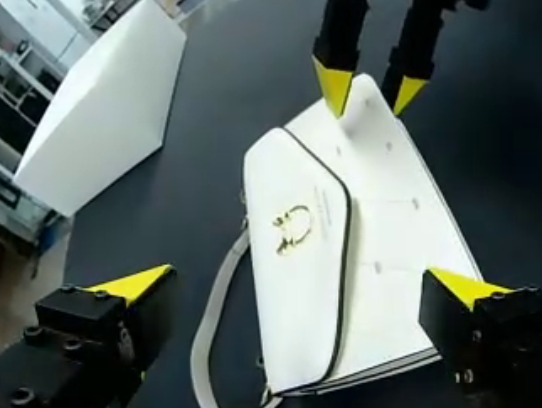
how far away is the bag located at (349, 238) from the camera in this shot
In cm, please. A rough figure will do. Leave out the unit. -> 21
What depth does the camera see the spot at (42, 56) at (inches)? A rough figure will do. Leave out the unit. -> 139
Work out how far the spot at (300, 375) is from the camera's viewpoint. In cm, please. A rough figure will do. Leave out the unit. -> 18
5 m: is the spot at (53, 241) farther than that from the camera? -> No.
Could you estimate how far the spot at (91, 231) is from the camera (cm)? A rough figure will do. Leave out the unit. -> 56
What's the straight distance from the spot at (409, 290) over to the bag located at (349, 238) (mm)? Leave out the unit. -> 51
